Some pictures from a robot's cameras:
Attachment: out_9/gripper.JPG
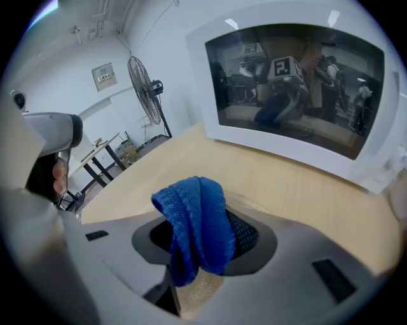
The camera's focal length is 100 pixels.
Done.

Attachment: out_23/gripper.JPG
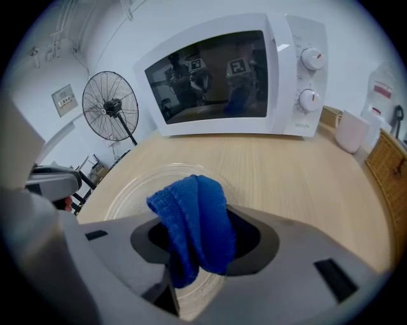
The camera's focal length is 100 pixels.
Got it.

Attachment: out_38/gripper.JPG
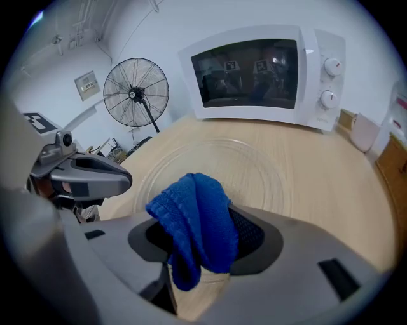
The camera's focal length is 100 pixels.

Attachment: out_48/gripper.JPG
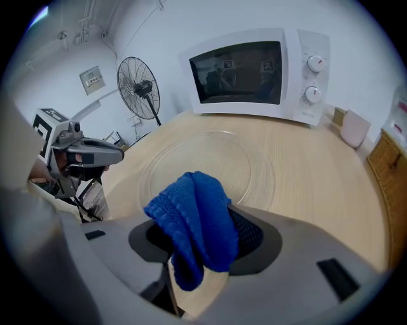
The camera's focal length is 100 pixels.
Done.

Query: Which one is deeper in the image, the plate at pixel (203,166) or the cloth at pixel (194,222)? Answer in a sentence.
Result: In terms of distance to the camera, between the cloth at pixel (194,222) and the plate at pixel (203,166) the larger belongs to the plate.
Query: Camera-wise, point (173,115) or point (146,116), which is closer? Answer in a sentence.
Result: Checking point (173,115) against point (146,116), the one with less depth is point (146,116).
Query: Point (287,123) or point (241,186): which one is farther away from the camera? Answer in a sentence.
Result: Given point (287,123) and point (241,186), the farther one from the lens is point (287,123).
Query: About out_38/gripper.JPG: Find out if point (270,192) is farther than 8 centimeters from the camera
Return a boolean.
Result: true
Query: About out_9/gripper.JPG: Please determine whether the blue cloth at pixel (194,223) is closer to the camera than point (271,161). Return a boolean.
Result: true
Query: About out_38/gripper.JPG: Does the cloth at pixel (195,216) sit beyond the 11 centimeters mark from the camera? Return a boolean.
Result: false
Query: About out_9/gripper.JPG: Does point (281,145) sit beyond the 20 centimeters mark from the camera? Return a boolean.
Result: false
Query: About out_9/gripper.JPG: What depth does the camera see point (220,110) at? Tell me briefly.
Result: The distance between the lens and point (220,110) is 18 centimeters.
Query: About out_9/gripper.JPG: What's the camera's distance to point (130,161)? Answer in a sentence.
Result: Relative to the camera, point (130,161) sits at a depth of 169 centimeters.
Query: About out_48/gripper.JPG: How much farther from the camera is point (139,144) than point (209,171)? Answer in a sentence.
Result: The distance from the camera to point (139,144) exceeds that to point (209,171) by 17 centimeters.
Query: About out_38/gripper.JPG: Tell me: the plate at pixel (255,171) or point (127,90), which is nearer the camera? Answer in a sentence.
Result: Of point (127,90) and the plate at pixel (255,171), the one nearer the lens is the plate at pixel (255,171).
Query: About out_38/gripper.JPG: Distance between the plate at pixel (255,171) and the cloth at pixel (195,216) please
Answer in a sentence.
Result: Between the plate at pixel (255,171) and the cloth at pixel (195,216), the distance is 12 centimeters.
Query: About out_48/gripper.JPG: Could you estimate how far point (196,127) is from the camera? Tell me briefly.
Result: Point (196,127) sits 31 centimeters from the camera.
